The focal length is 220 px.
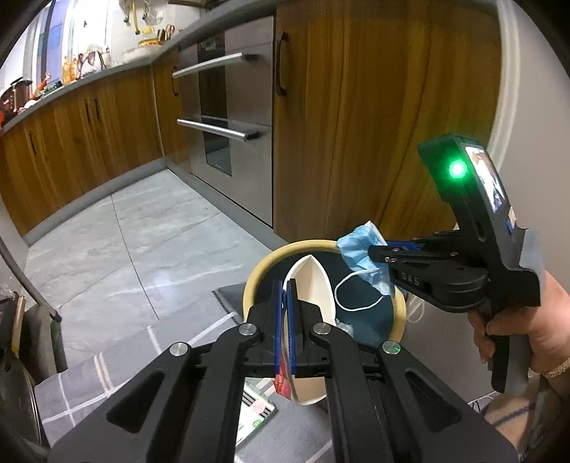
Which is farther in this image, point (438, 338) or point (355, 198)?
point (355, 198)

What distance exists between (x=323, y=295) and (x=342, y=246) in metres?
0.09

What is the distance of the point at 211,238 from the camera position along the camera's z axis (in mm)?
811

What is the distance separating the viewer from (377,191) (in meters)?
0.37

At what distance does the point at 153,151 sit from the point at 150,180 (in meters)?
0.19

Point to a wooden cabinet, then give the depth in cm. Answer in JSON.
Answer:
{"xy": [374, 107], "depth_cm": 29.2}

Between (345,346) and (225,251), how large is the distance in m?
0.73

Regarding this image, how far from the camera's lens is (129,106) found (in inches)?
35.26

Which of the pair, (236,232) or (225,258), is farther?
(236,232)

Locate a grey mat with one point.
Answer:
[89,374]

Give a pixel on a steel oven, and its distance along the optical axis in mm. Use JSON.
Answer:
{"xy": [228, 118], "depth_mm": 581}

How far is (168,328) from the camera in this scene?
11.66 inches

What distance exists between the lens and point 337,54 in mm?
277

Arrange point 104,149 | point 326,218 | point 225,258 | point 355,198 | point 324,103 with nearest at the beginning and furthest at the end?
point 324,103 < point 355,198 < point 326,218 < point 225,258 < point 104,149

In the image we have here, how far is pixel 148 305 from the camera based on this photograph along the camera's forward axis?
22.35 inches

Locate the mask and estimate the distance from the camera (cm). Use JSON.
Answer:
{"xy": [358, 251], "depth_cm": 22.9}

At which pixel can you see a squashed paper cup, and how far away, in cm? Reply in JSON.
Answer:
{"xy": [312, 296], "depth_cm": 15.8}

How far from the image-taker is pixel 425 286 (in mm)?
118

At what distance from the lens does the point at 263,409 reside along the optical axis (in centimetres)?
20.3

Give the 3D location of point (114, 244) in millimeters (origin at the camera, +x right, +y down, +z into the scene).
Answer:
(-737, 49, 758)

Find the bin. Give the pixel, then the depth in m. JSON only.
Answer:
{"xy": [257, 274], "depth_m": 0.351}

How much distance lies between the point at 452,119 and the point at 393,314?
1.036 ft

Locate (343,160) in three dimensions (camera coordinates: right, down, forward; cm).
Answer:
(11.6, -14.0, 39.1)
